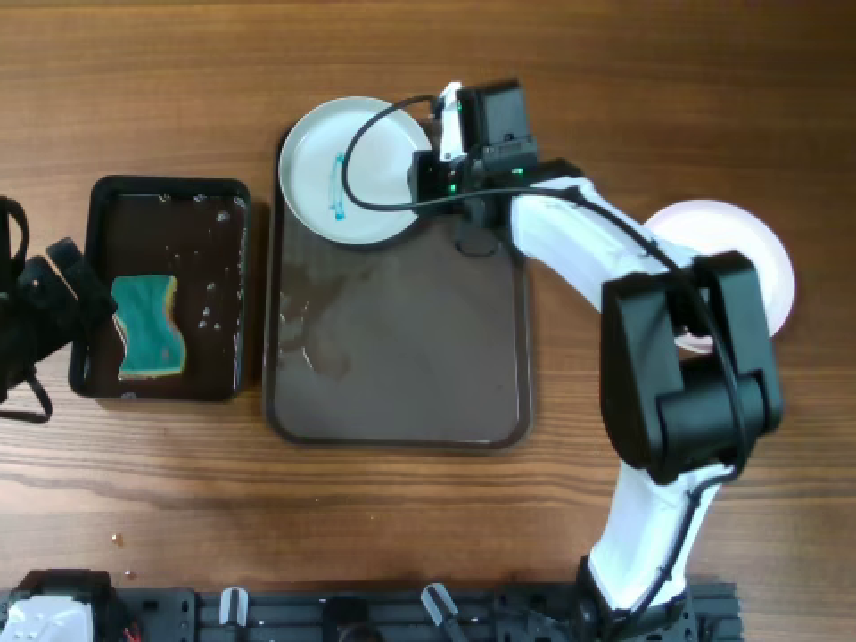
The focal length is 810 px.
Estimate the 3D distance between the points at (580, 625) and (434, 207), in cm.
42.7
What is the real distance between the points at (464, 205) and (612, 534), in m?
0.343
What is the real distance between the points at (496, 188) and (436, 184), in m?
0.159
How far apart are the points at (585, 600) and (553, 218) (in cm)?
33.4
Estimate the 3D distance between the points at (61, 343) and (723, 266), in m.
0.450
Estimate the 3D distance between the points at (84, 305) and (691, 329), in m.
0.430
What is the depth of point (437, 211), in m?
0.864
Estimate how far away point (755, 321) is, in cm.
50.3
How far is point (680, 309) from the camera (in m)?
0.535
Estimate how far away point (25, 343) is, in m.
0.540
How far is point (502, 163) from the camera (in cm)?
73.8
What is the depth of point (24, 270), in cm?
58.4
